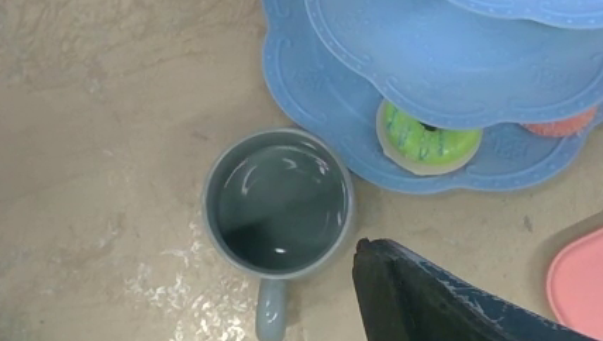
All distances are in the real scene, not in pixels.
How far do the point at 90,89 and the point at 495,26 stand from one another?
0.295 metres

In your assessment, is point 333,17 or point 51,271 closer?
point 333,17

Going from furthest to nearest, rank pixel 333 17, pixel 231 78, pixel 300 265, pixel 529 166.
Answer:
pixel 231 78 → pixel 529 166 → pixel 300 265 → pixel 333 17

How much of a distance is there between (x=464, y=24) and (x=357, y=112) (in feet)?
0.369

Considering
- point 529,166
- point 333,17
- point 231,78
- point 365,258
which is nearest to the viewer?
point 365,258

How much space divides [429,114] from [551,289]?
174 mm

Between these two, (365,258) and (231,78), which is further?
(231,78)

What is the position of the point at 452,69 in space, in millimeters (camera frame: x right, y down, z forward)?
(81, -55, 344)

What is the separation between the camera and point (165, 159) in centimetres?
45.2

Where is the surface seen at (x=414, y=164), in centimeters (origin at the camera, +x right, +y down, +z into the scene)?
(7.3, -0.5, 41.5)

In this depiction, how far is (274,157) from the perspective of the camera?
0.395 meters

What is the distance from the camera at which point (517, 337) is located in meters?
0.090

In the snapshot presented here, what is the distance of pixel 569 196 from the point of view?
0.441 m

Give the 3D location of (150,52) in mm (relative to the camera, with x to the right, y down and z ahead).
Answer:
(-120, -93, 463)

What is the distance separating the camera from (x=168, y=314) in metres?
0.438

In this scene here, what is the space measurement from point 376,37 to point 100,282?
0.268 metres

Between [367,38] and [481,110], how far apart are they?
0.072m

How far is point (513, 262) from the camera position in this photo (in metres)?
0.437

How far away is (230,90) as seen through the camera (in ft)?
1.499

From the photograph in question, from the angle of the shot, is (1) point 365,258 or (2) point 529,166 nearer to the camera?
(1) point 365,258

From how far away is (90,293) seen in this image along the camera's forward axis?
44.1 centimetres

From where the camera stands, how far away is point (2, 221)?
45.0 cm
